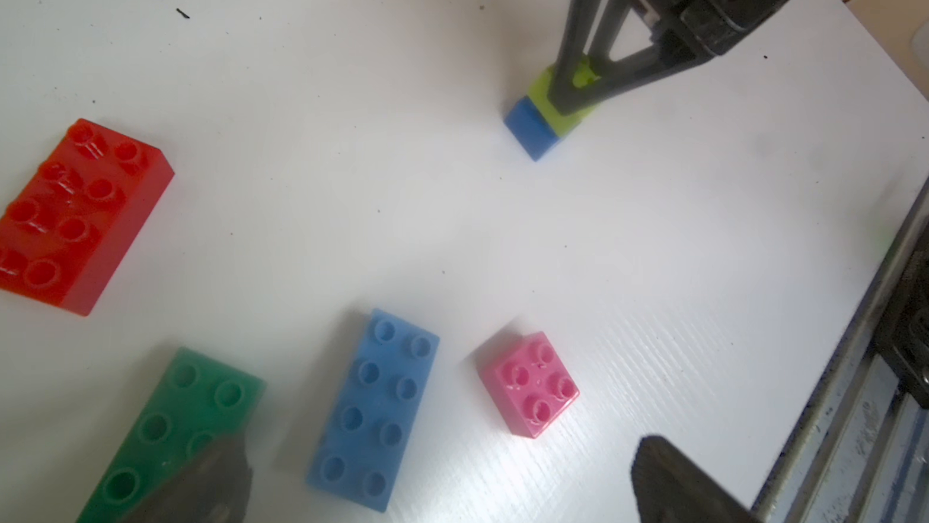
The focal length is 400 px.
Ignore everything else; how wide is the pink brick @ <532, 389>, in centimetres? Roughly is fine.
~4 cm
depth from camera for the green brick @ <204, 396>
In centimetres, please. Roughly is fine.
~14 cm
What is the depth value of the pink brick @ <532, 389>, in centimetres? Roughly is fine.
~18 cm
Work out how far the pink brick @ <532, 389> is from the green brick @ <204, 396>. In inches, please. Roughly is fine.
~5 in
